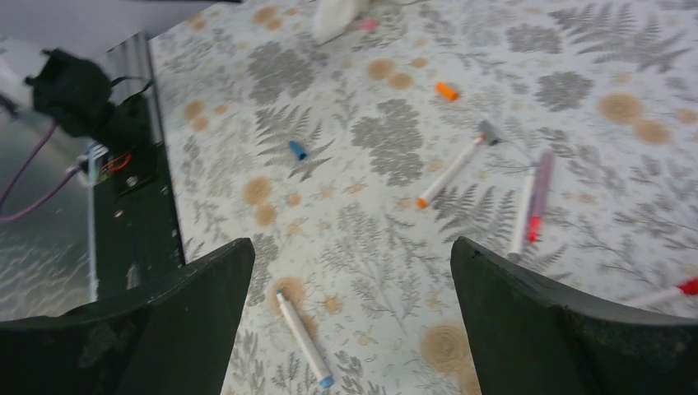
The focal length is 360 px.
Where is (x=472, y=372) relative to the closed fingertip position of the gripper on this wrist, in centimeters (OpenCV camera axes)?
(10.5, 13.1, 15.9)

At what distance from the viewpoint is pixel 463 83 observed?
1.468 feet

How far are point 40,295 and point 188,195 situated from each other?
0.777ft

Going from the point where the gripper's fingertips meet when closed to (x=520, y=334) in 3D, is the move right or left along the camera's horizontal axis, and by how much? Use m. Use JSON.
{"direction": "right", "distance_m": 0.043}

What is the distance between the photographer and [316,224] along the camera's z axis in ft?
1.359

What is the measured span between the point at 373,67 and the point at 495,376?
1.522ft

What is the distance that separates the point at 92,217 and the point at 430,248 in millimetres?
483

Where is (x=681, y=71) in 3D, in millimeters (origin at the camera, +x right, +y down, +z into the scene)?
(354, -140, 379)

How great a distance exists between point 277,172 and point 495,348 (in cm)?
39.3

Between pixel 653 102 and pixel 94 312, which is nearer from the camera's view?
pixel 94 312

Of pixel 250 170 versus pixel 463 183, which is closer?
pixel 463 183

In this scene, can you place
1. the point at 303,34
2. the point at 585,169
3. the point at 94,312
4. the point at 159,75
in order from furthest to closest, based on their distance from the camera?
the point at 159,75 → the point at 303,34 → the point at 585,169 → the point at 94,312

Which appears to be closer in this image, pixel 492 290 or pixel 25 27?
pixel 492 290

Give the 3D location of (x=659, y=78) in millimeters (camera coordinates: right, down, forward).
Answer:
(333, -133, 382)

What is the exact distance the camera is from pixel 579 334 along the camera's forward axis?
0.214 feet

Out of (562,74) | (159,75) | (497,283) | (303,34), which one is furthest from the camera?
(159,75)

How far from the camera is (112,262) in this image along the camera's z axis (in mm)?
465

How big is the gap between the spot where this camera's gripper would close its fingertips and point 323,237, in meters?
0.258

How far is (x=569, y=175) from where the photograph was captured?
36.1 cm

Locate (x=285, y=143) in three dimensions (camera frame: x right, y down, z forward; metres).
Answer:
(-0.091, -0.078, 0.481)

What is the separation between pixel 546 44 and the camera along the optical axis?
0.441m

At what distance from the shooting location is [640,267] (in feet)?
1.014

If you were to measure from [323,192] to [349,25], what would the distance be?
11.60 inches

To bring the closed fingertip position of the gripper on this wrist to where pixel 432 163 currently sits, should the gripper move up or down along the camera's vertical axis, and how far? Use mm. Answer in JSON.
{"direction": "up", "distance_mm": 62}

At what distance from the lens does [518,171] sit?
0.377 metres

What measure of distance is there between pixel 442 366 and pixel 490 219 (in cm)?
15.0

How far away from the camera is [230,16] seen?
66.0 cm
